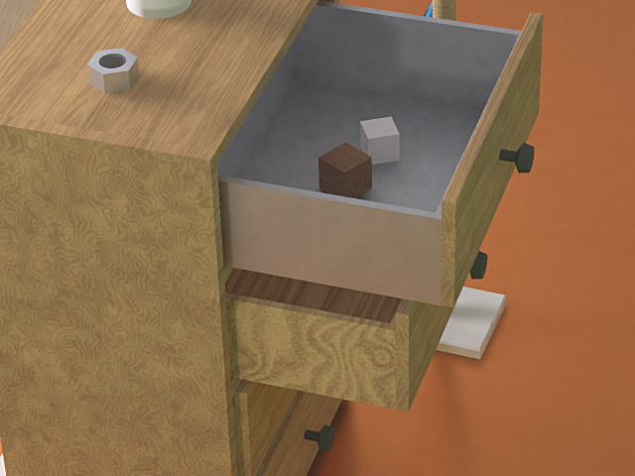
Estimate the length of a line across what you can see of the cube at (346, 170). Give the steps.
Physical size ≈ 4.8 cm
Edges: (318, 170), (371, 170)
Size in pixels = 371 - 318 = 53 px
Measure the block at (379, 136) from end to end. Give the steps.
Physical size ≈ 4.0 cm
Edges: (377, 119), (383, 161)
Size in pixels = sqrt((383 - 377)^2 + (161 - 119)^2) = 42 px
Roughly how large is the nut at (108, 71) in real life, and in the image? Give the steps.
Physical size ≈ 4.3 cm
Edges: (89, 74), (138, 67)
Size in pixels = sqrt((138 - 89)^2 + (74 - 67)^2) = 49 px
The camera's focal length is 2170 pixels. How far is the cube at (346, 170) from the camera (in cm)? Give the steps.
Distance = focal length * physical size / size in pixels = 2170 * 4.8 / 53 = 196.5 cm
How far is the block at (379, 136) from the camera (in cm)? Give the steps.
Distance = focal length * physical size / size in pixels = 2170 * 4.0 / 42 = 206.7 cm
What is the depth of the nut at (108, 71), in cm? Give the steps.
Distance = focal length * physical size / size in pixels = 2170 * 4.3 / 49 = 190.4 cm
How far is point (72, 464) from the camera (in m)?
2.093
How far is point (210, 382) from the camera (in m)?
1.967
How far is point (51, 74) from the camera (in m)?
1.924
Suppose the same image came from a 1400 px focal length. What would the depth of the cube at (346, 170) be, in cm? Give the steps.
Distance = focal length * physical size / size in pixels = 1400 * 4.8 / 53 = 126.8 cm
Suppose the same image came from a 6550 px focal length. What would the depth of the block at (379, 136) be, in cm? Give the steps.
Distance = focal length * physical size / size in pixels = 6550 * 4.0 / 42 = 623.8 cm
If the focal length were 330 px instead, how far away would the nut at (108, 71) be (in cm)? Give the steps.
Distance = focal length * physical size / size in pixels = 330 * 4.3 / 49 = 29.0 cm
